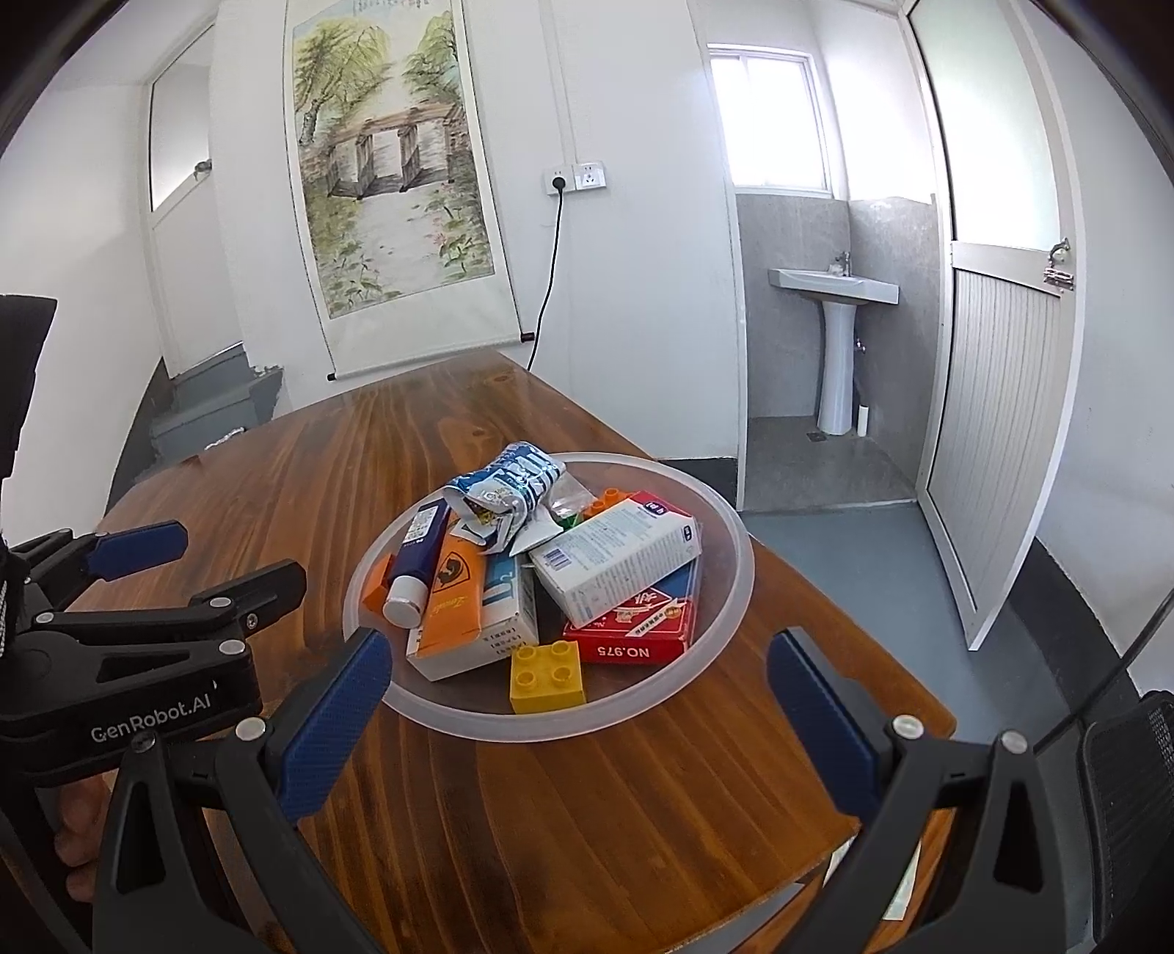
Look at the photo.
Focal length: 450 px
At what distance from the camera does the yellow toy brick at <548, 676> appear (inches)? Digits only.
7.3
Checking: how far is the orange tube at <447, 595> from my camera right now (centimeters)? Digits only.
20.4
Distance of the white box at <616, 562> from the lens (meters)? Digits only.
0.203
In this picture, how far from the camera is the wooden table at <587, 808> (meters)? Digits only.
0.151
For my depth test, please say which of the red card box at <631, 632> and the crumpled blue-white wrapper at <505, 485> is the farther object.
crumpled blue-white wrapper
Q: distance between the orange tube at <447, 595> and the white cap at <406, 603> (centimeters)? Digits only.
2.4
